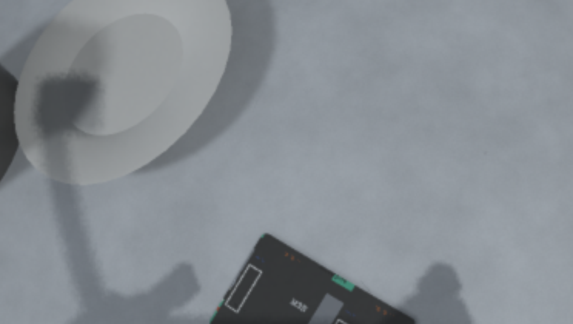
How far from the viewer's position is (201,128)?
11.38 inches

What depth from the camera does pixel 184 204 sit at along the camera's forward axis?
27.5cm

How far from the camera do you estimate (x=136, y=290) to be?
0.865 ft

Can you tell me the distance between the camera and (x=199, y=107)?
10.92 inches

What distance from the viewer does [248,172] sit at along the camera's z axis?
272 millimetres

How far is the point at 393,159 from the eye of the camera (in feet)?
0.842

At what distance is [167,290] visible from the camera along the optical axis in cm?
25.9

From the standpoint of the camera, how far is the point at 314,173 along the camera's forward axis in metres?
0.264
